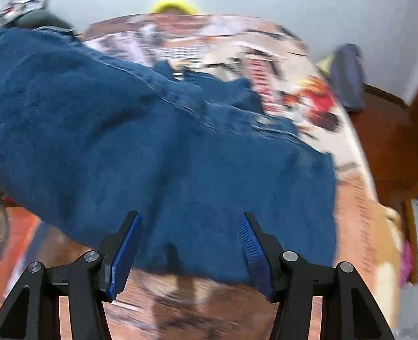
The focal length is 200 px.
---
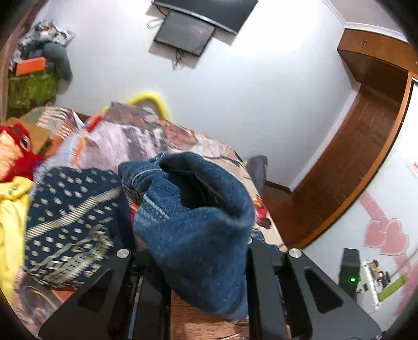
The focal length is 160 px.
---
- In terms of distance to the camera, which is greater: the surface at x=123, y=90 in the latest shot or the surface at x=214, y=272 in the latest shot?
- The surface at x=123, y=90 in the latest shot
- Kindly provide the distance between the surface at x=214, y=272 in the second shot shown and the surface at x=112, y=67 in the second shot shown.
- 1.462m
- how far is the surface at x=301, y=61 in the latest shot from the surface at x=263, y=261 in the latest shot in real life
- 1.763m
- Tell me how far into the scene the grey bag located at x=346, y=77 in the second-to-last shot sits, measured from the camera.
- 0.979m
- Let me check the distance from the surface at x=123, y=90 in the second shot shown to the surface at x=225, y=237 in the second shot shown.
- 1.423m
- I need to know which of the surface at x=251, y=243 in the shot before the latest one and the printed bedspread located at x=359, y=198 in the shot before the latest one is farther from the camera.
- The printed bedspread located at x=359, y=198 in the shot before the latest one
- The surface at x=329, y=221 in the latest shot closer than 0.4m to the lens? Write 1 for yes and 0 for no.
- 0
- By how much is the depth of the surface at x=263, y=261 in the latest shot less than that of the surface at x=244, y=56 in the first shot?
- 0.343m
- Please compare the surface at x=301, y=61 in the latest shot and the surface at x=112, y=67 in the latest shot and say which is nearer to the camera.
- The surface at x=112, y=67 in the latest shot
